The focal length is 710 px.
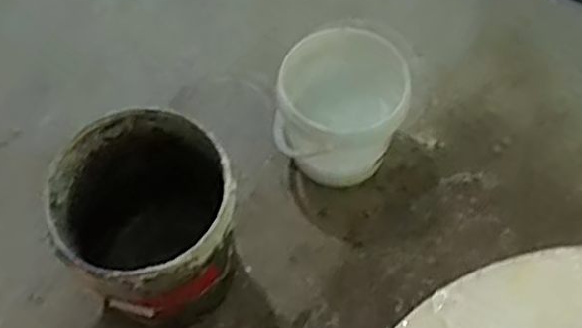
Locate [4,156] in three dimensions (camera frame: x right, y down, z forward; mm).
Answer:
(-701, -19, 1702)

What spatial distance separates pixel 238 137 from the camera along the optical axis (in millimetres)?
1823

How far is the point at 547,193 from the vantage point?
1.613 metres

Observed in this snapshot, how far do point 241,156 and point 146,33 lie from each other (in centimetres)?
41.3

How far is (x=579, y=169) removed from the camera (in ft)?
5.388

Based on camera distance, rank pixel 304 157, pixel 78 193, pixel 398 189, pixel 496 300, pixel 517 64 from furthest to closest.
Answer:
pixel 517 64 → pixel 398 189 → pixel 304 157 → pixel 78 193 → pixel 496 300

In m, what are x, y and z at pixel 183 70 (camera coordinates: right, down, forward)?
(-0.276, -0.239, 1.804)

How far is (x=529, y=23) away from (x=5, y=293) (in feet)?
4.755

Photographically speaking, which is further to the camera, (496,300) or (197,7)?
(197,7)

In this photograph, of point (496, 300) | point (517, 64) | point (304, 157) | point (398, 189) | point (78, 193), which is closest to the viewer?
point (496, 300)

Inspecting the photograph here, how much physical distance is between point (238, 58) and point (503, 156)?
0.703 meters

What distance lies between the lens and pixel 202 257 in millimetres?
1150

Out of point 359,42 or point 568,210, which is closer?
point 359,42

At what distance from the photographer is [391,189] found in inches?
64.54

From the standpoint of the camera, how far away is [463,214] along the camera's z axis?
1618 mm

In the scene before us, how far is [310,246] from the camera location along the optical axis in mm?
1536

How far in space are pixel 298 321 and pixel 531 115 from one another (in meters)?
0.756

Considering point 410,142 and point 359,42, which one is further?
point 410,142

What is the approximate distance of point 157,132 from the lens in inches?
52.18

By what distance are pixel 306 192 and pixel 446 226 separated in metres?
0.327

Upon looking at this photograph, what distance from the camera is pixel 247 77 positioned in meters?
1.838

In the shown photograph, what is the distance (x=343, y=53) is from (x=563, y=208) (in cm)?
60.8

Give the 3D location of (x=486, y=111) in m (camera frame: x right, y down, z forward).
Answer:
(0.473, -0.128, 1.736)
